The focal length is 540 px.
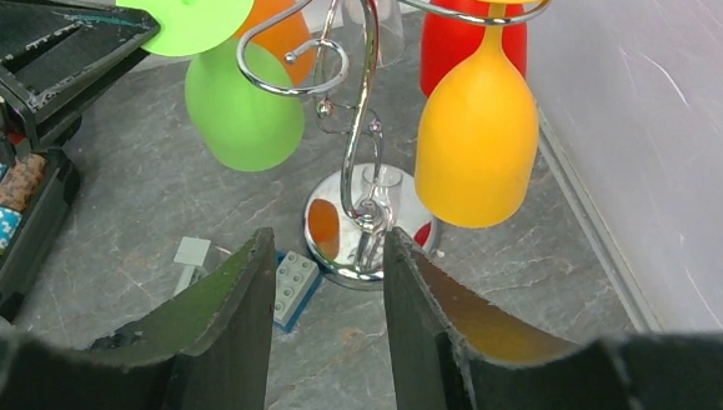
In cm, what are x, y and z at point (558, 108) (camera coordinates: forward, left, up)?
(64.3, -23.2, 11.5)

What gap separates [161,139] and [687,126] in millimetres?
561

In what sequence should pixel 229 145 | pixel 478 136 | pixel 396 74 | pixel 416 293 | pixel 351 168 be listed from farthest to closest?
pixel 396 74, pixel 351 168, pixel 229 145, pixel 478 136, pixel 416 293

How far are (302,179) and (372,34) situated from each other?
0.253 meters

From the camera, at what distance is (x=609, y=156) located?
0.561 meters

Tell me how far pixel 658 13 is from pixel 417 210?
0.277 metres

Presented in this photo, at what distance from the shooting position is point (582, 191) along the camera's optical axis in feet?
1.926

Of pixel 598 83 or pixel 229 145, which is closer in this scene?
pixel 229 145

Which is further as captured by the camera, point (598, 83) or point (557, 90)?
point (557, 90)

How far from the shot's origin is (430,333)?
8.0 centimetres

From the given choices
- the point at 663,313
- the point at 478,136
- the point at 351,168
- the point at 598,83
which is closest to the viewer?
the point at 478,136

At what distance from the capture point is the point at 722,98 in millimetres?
400

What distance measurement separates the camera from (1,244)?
20.91 inches

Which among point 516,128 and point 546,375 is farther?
point 516,128

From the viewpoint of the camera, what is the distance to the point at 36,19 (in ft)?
0.764

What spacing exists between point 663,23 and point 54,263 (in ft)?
2.094

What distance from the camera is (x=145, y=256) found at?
0.580 metres

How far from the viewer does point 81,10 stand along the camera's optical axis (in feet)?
0.800

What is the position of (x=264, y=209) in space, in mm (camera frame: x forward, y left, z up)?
(603, 110, -4)

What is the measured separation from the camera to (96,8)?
0.247 metres

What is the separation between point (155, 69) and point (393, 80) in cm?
33.4

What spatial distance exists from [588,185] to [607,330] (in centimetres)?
15.6

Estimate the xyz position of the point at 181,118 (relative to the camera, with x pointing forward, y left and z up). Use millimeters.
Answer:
(682, 233, 112)
